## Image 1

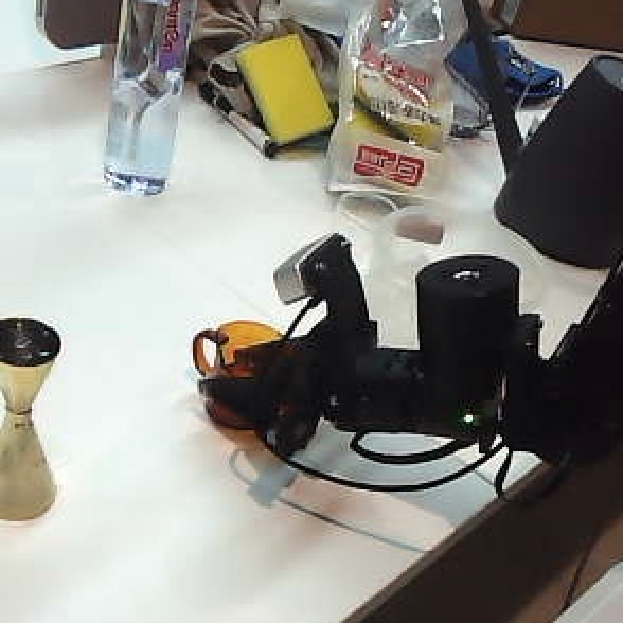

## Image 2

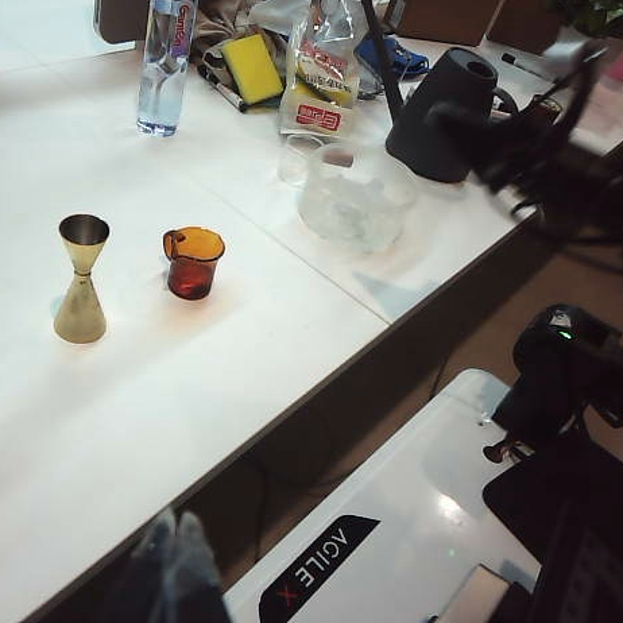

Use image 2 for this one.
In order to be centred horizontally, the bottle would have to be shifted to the right.
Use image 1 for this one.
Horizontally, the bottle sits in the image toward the left.
